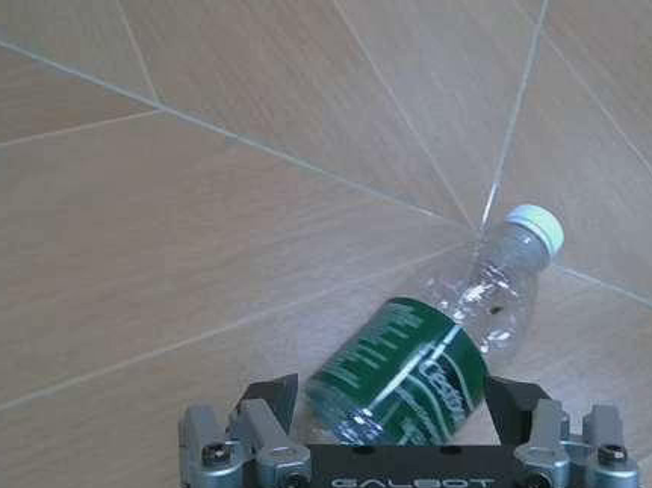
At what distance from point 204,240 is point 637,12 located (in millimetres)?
416

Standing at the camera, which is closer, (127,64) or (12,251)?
(12,251)

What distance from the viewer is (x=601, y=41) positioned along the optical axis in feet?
1.512

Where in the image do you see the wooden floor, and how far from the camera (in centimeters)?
[114, 269], 30.7 centimeters

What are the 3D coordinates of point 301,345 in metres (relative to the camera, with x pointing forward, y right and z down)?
(0.301, -0.012, 0.052)

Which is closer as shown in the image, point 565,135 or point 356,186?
point 356,186

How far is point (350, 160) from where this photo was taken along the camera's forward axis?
364 millimetres

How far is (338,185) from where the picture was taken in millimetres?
353

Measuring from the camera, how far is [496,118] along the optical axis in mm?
400

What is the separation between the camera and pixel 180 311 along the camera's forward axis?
0.301 meters

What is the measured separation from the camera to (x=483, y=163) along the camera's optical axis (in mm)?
378

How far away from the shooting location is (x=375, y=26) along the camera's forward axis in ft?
1.408

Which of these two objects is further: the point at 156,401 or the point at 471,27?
the point at 471,27

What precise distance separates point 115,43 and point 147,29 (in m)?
0.023

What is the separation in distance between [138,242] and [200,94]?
0.360 ft

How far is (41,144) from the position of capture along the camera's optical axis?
338 mm

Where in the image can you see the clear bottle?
(434,357)

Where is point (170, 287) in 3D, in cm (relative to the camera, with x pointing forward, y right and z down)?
(30.6, -7.9, 2.3)

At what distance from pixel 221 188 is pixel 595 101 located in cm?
27.9
